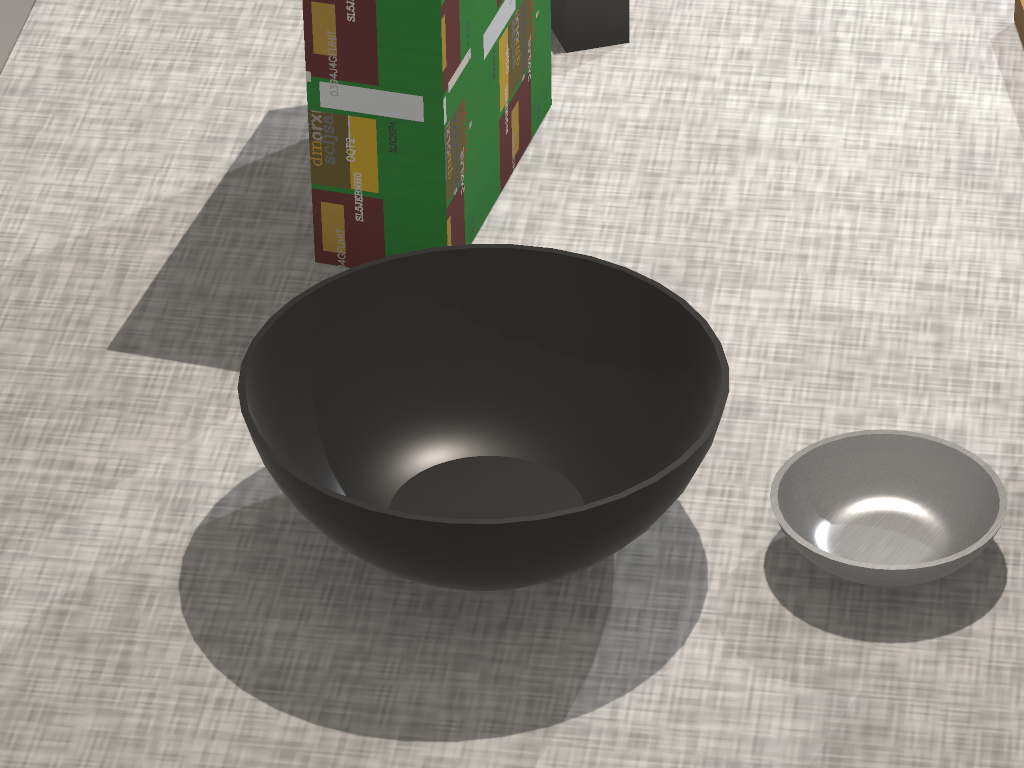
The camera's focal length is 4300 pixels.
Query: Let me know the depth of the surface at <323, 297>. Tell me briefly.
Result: 1.76m or so.
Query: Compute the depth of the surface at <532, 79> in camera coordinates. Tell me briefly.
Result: It's roughly 1.96m from the lens.
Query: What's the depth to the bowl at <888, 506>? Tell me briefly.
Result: The camera is 1.74m from the bowl at <888, 506>.
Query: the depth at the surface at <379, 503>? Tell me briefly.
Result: Roughly 1.74m from the viewpoint.
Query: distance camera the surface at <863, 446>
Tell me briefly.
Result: 1.74m, roughly.
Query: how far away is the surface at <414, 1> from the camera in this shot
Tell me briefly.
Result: Approximately 1.81m.
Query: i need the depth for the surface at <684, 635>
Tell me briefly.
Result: It's roughly 1.68m from the lens.
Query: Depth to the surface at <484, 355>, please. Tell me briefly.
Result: Depth: 1.79m.
